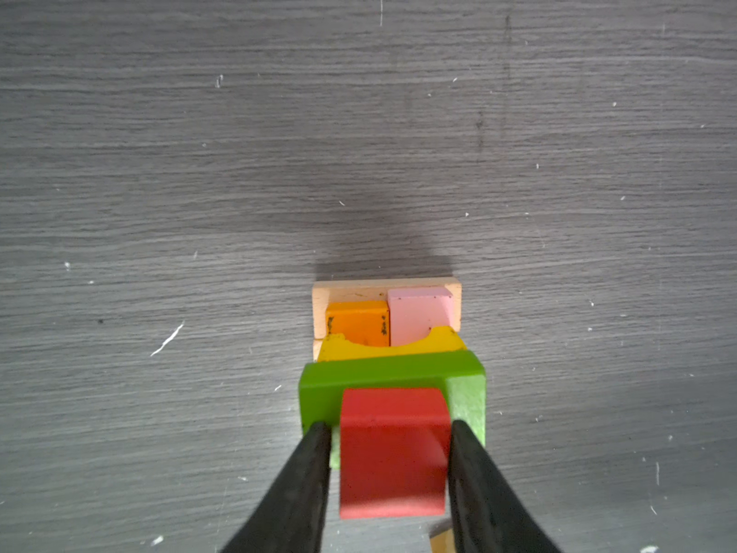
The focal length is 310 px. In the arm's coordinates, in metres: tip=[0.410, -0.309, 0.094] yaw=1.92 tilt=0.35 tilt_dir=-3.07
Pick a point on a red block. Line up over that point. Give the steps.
Red block: at (394, 450)
Where the gripper would land: (382, 443)
Gap right in the picture ≈ 0.002 m
Gap up in the picture ≈ 0.006 m, ignoring height (the point only appears below the landing spot because of the viewpoint)
Picture right, in the arm's axes = (cos(yaw), sin(yaw)) = (cos(1.92), sin(1.92)) = (-0.342, 0.940)
Picture up, in the arm's axes = (-sin(yaw), cos(yaw)) = (-0.940, -0.342)
Move = gap right · picture right + gap up · picture up = 0.002 · (-0.342, 0.940) + 0.006 · (-0.940, -0.342) = (-0.006, 0.000) m
New position = tip + move = (0.410, -0.309) + (-0.006, 0.000) = (0.404, -0.309) m
Distance to move = √((-0.006)² + 0.000²) = 0.006 m
Lined up before the move (within 0.02 m)? 0.006 < 0.02, so yes
